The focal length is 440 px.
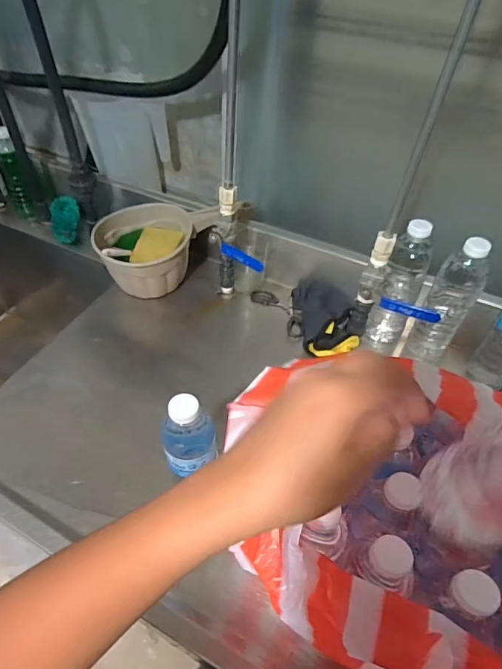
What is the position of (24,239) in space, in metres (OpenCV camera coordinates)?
(-0.623, -0.255, 1.201)

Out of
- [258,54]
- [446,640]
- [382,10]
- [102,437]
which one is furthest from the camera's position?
[382,10]

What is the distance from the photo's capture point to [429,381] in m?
0.419

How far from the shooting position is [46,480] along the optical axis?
577 mm

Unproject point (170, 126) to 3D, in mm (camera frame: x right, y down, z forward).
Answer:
(-162, -405, 908)

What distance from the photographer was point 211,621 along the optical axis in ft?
1.711

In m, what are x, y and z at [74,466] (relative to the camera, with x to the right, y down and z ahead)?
(-0.259, 0.195, 0.614)

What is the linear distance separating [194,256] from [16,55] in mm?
651

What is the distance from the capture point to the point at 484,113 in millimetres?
825

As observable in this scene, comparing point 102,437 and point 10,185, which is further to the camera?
point 10,185

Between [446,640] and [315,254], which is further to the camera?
[315,254]

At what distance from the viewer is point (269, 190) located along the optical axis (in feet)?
2.881

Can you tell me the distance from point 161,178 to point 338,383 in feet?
2.870

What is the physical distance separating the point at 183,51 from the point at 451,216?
57.3 centimetres

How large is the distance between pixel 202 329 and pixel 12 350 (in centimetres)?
61.9

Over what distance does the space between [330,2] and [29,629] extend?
3.234 ft

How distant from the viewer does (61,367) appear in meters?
0.677

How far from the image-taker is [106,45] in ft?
2.848

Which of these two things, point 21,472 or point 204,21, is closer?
point 21,472

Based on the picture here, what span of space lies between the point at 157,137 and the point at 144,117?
0.043 m

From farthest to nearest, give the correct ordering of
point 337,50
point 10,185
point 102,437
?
point 337,50
point 10,185
point 102,437

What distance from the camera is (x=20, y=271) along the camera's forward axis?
1.224 meters

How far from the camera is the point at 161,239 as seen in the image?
2.713 ft
